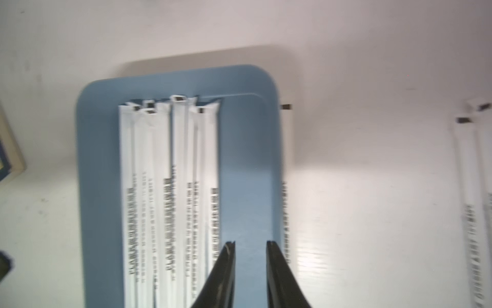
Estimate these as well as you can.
[request] How far off are the gripper fingertips from the single straw at (286, 213)? In millimetres, please.
[reply] 80 millimeters
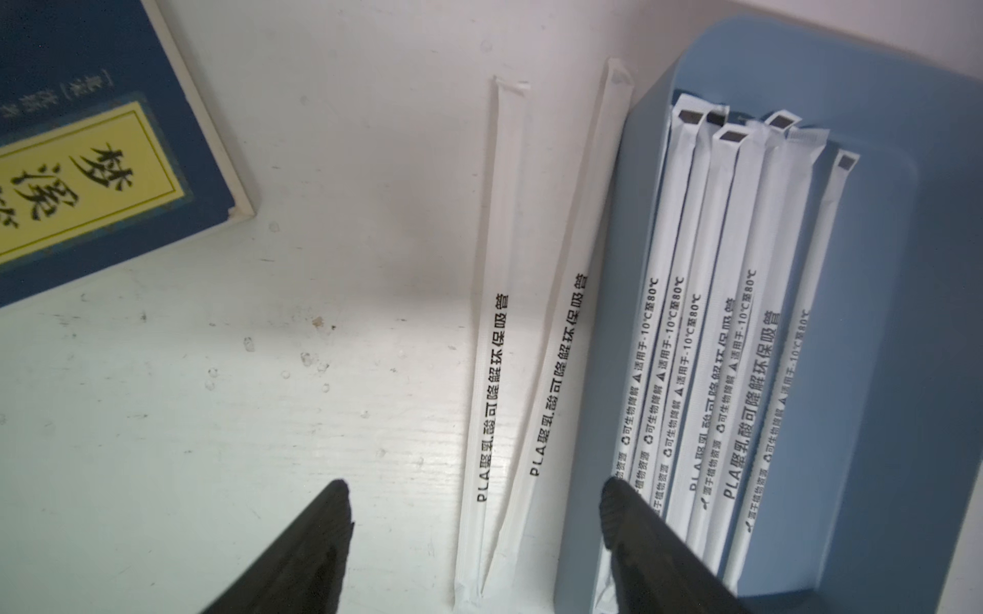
[request] How far off are the gripper fingertips from the dark blue book at (80, 159)? In millimetres, please.
[reply] 163 millimeters
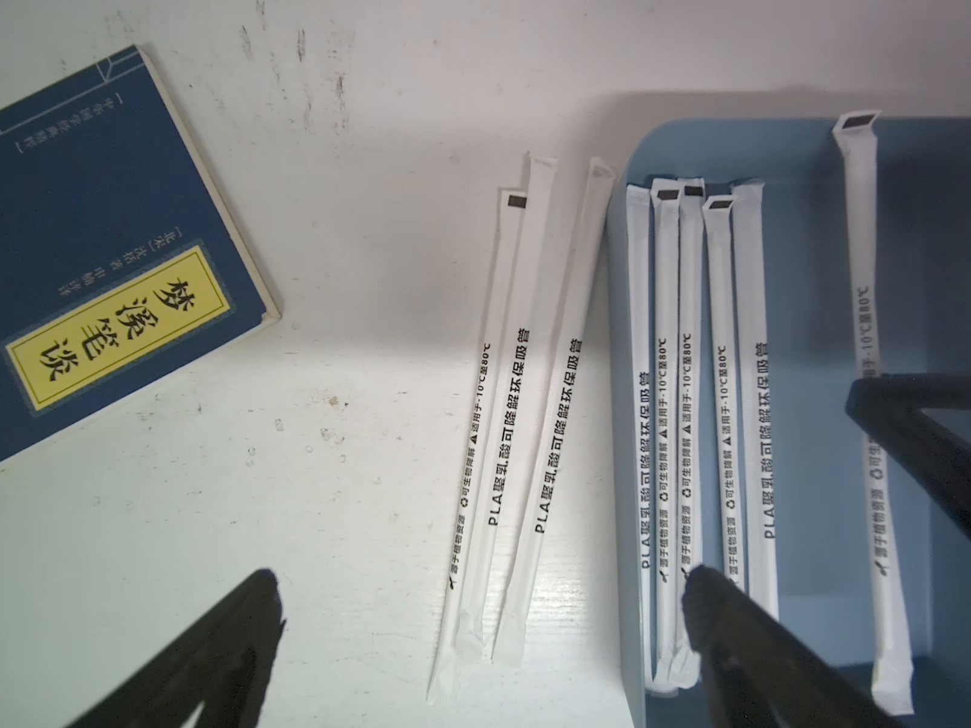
[request] How far off are the gripper fingertips from the dark blue book at (62, 265)? In millimetres, please.
[reply] 226 millimeters
